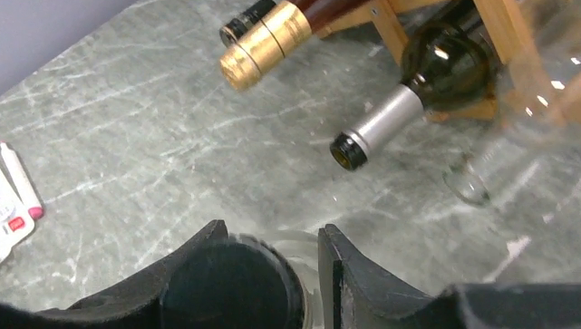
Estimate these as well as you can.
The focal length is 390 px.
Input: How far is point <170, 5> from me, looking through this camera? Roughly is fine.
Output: It's about 491 millimetres away.
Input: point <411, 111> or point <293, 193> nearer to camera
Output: It looks like point <411, 111> is nearer.
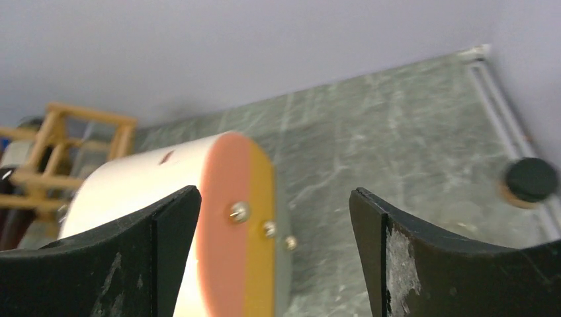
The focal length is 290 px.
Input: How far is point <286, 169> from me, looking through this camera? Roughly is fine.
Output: It's about 531 millimetres away.
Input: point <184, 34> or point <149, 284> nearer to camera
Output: It looks like point <149, 284> is nearer.
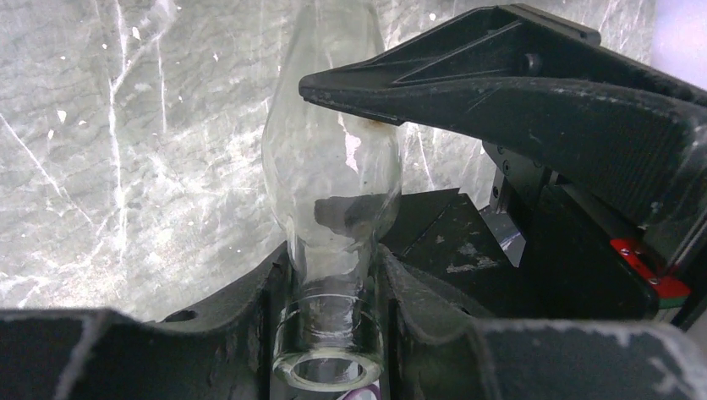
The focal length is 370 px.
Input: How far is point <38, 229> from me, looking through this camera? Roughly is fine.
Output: It's about 223 millimetres away.
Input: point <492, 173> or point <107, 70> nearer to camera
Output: It looks like point <107, 70> is nearer.
